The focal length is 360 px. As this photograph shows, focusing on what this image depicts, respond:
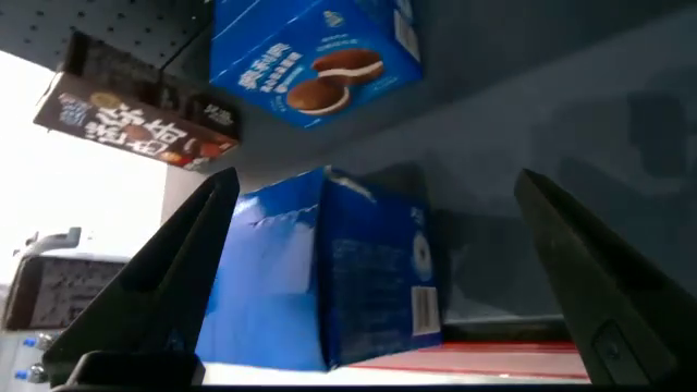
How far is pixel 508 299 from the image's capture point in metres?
0.18

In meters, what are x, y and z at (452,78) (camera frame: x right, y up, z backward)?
(0.065, 0.077, -0.222)

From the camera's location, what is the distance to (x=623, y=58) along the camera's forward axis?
16.7 centimetres

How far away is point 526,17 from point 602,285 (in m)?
0.18

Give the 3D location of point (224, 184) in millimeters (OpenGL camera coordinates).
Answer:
(-41, 6, -116)

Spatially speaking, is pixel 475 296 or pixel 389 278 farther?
pixel 475 296

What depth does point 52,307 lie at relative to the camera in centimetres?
20.3

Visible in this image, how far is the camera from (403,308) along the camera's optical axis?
165 millimetres

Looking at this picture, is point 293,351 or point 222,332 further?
point 222,332

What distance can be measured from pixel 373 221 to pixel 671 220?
12.3 centimetres

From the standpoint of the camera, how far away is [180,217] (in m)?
0.10

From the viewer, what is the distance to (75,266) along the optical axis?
217 mm

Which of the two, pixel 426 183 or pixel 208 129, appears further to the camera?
pixel 208 129

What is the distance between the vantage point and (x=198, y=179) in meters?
0.41

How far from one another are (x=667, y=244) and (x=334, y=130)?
0.680ft

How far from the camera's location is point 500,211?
0.19 meters

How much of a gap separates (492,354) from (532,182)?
101 mm

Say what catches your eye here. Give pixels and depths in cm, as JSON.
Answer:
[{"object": "blue cardboard box", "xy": [327, 272], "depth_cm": 13.3}]
